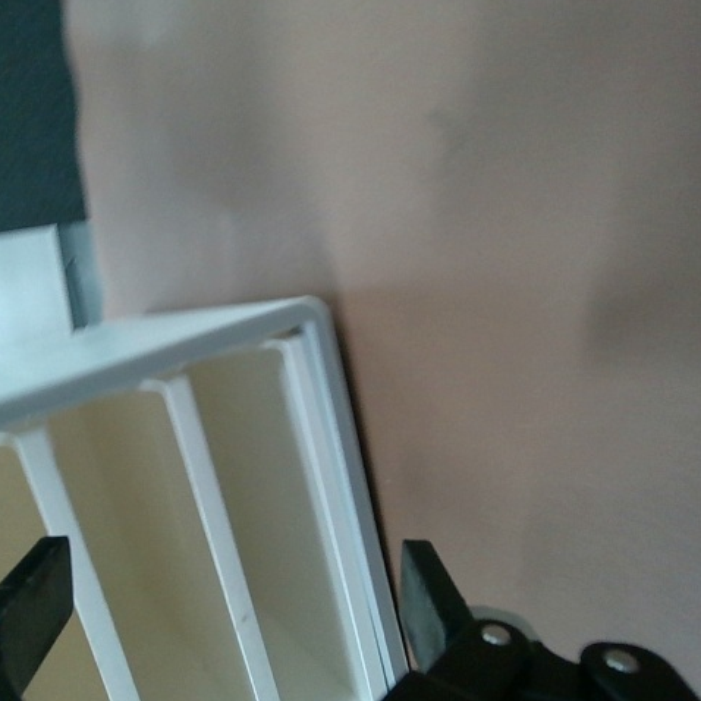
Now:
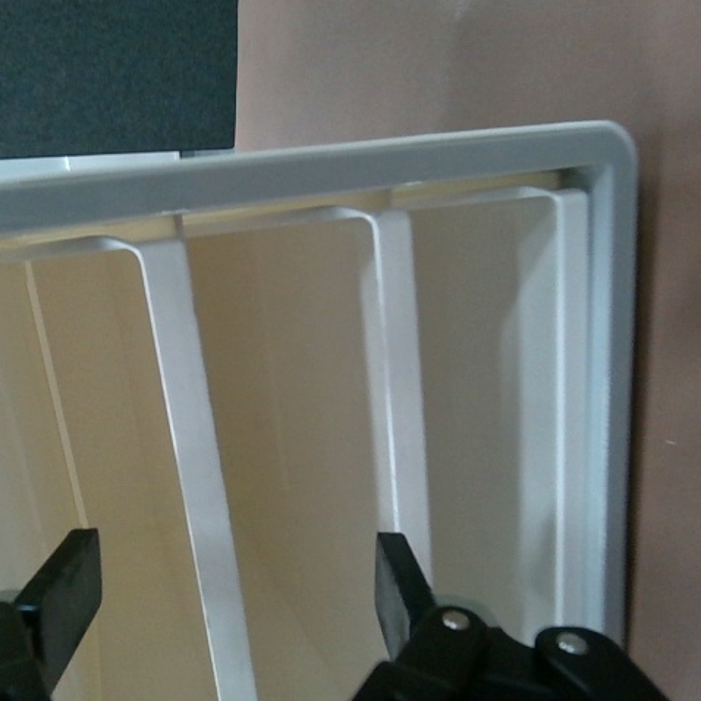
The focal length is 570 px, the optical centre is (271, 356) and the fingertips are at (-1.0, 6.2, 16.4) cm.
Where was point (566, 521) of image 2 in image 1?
[339, 545]
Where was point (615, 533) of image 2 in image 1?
[372, 548]
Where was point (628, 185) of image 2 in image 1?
[326, 330]
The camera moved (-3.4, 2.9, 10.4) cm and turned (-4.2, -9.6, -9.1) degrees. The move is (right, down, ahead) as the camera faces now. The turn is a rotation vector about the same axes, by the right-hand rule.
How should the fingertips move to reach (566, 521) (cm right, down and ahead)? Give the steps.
Same point in image 1: (339, 545)
Lens distortion: small
Corrected for the turn = (339, 545) rotated by (4.2, 9.6, 9.1) degrees = (407, 521)
Disparity in x = 407 - 566 = -159 px
Pixels from centre = 407 - 271 = 136 px
Depth = (focal length * move right - pixels from centre * move ahead) / disparity = (570 * (-3.4) - 136 * 10.4) / (-159) = (-1938 - 1414.4) / (-159) = -3352.4 / (-159) = 21.1 cm
Right of the camera = (x - centre x) * depth / focal length = (566 - 271) * 21.1 / 570 = 10.9 cm
Down from the camera = (y - centre y) * depth / focal length = (521 - 356) * 21.1 / 570 = 6.1 cm
Offset = (right, down, depth) - fingertips = (10.9, 6.1, 21.1) - (-1.0, 6.2, 16.4) = (11.9, -0.1, 4.7) cm
Between the fingers? no
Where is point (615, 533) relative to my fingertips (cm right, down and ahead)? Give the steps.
Same point in image 1: (372, 548)
Lens distortion: small
Corrected for the turn = (372, 548) rotated by (4.2, 9.6, 9.1) degrees = (441, 531)
Disparity in x = 441 - 615 = -174 px
Pixels from centre = 441 - 271 = 170 px
Depth = (focal length * move right - pixels from centre * move ahead) / disparity = (570 * (-3.4) - 170 * 10.4) / (-174) = (-1938 - 1768) / (-174) = -3706 / (-174) = 21.3 cm
Right of the camera ≈ 13.0 cm
Down from the camera ≈ 6.7 cm
Offset = (right, down, depth) - fingertips = (13.0, 6.7, 21.3) - (-1.0, 6.2, 16.4) = (14.0, 0.5, 4.9) cm
Between the fingers? no
